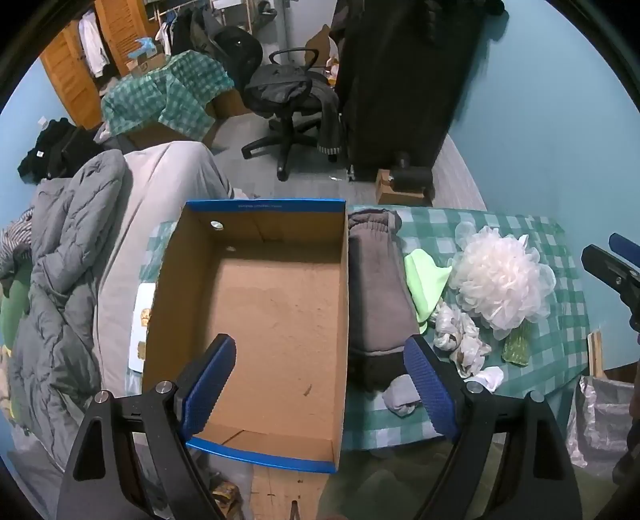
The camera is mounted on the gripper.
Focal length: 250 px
Looking at the spot at pixel (337,165) and the spot at pixel (289,430), the one further back is the spot at pixel (337,165).
Looking at the spot at pixel (384,86) and the spot at pixel (259,327), the one further back is the spot at pixel (384,86).
Looking at the spot at pixel (241,427) and the spot at pixel (322,177), the one further back is the spot at pixel (322,177).
A straight line from the spot at pixel (337,165) to the spot at pixel (384,86) would be 26.0 in long.
A string stretched from the spot at pixel (241,427) to the spot at pixel (259,327) would measure 6.0 in.
